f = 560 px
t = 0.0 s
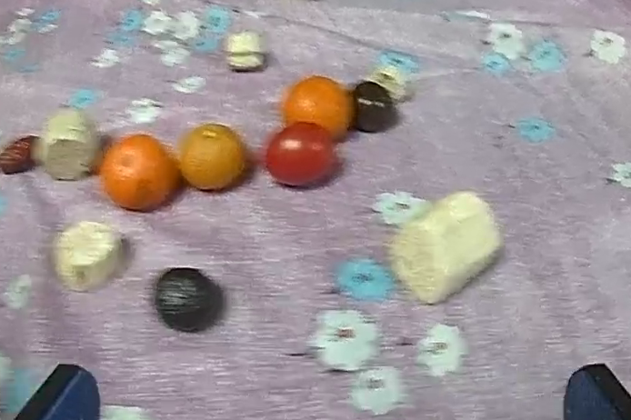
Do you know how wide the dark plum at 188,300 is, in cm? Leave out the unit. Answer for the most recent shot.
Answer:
2.6
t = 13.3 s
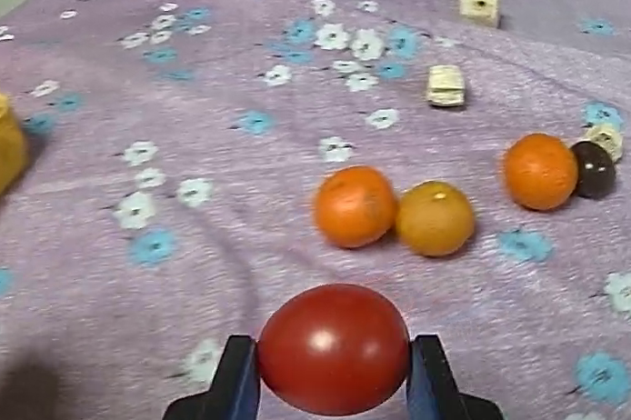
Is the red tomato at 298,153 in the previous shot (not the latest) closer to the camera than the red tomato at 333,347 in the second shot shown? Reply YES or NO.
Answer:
NO.
